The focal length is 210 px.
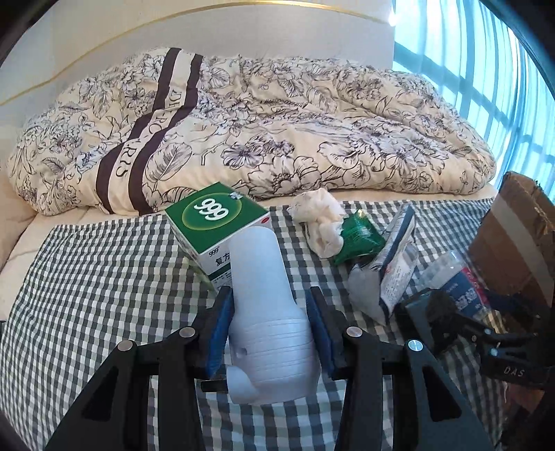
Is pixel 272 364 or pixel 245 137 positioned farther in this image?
pixel 245 137

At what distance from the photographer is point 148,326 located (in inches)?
7.44

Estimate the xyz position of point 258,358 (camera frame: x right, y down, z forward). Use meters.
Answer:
(-0.004, 0.050, 0.080)

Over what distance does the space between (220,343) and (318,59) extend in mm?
788

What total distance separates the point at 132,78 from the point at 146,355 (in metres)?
0.704

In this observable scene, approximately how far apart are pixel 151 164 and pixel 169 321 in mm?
268

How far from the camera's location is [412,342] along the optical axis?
6.4cm

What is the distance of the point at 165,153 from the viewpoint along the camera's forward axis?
1.098 feet

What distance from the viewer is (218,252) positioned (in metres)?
0.172

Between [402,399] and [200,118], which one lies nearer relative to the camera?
[402,399]

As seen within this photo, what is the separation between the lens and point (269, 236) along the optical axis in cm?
13.0

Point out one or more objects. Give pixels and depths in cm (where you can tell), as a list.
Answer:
- tissue pack (395,264)
- small green packet (361,236): 23.6 cm
- green box (215,222): 18.6 cm
- crumpled white tissue (319,222): 25.0 cm
- checked cloth (104,284): 22.3 cm
- white plastic bottle (267,312): 9.3 cm

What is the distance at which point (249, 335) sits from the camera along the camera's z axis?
3.39 inches

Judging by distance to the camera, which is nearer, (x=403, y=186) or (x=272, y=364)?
(x=272, y=364)

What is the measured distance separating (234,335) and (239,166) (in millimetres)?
266

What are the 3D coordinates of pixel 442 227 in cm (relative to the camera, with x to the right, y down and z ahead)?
(28.8, -1.8, 27.1)

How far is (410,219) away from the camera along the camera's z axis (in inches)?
7.47

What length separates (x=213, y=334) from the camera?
3.04 inches
